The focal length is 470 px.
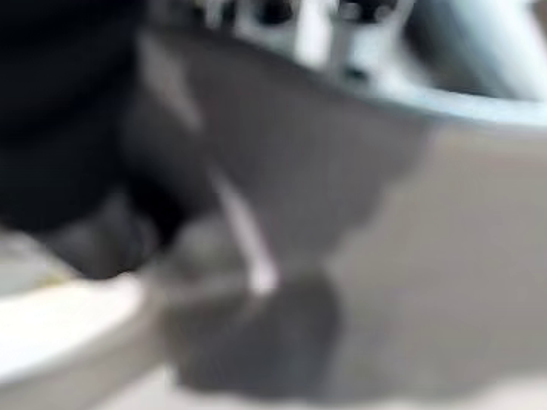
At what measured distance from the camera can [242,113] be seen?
0.350ft

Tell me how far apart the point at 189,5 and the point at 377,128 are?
0.062 meters

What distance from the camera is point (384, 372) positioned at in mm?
111

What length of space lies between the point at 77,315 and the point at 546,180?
12.6cm

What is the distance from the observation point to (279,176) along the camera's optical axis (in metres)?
0.111

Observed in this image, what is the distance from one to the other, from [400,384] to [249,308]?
0.040 metres

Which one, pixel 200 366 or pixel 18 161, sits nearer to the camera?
pixel 18 161

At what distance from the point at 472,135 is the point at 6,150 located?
0.286 feet

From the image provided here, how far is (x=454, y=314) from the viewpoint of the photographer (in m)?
0.112

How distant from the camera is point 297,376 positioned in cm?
11.2

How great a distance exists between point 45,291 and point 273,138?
9.0cm

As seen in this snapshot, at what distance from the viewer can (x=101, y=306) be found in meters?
0.140

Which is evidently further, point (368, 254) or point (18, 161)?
point (368, 254)

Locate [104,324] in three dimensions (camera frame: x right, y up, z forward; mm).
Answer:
(-49, -35, 134)

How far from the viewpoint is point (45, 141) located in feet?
0.222

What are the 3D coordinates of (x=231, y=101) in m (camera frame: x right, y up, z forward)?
(-0.010, 0.024, 0.106)

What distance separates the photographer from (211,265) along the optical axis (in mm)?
128

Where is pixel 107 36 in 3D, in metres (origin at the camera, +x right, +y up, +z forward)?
(-0.022, 0.022, 0.060)

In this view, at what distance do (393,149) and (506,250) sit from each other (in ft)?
0.110

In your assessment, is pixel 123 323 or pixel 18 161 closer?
pixel 18 161

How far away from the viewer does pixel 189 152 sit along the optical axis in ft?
0.369
